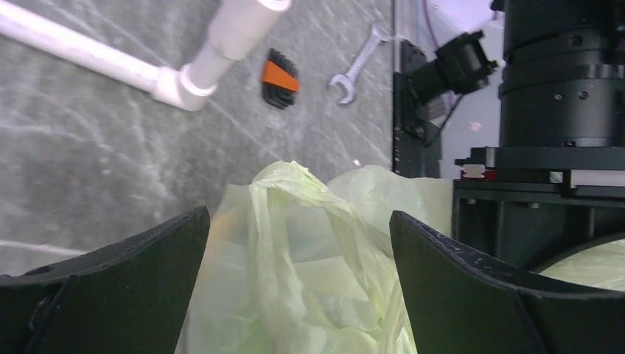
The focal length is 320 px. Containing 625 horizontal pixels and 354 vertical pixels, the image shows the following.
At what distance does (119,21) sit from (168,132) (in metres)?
0.119

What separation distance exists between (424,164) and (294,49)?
28.9 centimetres

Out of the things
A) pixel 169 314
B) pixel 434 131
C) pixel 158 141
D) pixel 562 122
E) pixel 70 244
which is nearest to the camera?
pixel 169 314

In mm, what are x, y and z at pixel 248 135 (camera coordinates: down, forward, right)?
(-50, 365, -73)

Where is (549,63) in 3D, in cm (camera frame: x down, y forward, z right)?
(-5.8, 15.7, 11.8)

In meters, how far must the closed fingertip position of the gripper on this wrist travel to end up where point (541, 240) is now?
0.128

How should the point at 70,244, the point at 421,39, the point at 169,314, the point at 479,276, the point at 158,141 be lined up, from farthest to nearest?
the point at 421,39, the point at 158,141, the point at 70,244, the point at 169,314, the point at 479,276

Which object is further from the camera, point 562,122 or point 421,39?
point 421,39

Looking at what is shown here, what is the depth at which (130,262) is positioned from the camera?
0.279 ft

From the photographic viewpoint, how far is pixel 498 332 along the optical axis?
2.48 inches

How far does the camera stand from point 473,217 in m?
0.178

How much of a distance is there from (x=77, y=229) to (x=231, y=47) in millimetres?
189

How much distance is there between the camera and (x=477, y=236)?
7.00 inches

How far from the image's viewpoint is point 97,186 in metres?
0.268

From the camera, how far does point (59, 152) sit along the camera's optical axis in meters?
0.258

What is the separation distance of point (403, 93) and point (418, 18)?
237mm

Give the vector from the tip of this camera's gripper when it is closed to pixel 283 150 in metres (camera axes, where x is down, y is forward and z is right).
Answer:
(-0.052, 0.239, -0.028)

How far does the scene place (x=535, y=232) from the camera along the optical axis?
165 millimetres

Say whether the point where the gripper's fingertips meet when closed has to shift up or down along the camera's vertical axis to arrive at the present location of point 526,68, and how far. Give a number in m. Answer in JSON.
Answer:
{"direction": "up", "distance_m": 0.075}

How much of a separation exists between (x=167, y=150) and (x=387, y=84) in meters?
0.387

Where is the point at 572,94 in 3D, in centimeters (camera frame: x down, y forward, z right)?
(-4.0, 15.1, 12.5)

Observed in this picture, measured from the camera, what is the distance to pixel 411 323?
0.117 meters

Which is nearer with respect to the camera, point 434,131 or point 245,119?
point 245,119

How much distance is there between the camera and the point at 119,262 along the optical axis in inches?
3.25

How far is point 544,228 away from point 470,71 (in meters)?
0.380

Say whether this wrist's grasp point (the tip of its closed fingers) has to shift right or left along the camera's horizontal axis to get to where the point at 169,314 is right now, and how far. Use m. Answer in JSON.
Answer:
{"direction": "left", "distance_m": 0.043}

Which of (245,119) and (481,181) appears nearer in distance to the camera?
(481,181)
